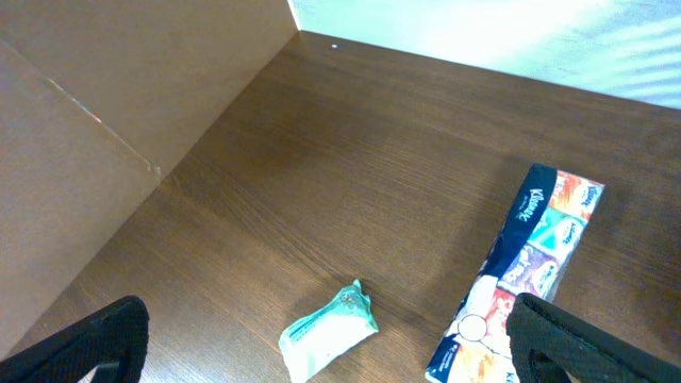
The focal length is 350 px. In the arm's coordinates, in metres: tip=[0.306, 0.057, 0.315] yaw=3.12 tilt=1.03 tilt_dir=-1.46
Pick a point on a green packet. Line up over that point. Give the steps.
Green packet: pixel (325, 333)
Spot straight below the gripper: below the picture
Gap right in the picture ≈ -0.082 m
Gap up in the picture ≈ 0.046 m
Picture right, in the arm's axes = (cos(yaw), sin(yaw)) = (cos(3.12), sin(3.12)) = (-1.000, 0.022)
Picture up, in the arm's axes = (-sin(yaw), cos(yaw)) = (-0.022, -1.000)
Move = gap right × picture right + gap up × picture up = -0.082 × (-1.000, 0.022) + 0.046 × (-0.022, -1.000) = (0.081, -0.048) m
New position = tip + move = (0.306, 0.057) + (0.081, -0.048) = (0.387, 0.009) m
Distance to move = √(0.081² + (-0.048)²) = 0.094 m
Lined up before the move (within 0.02 m)? 0.094 ≥ 0.02, so no
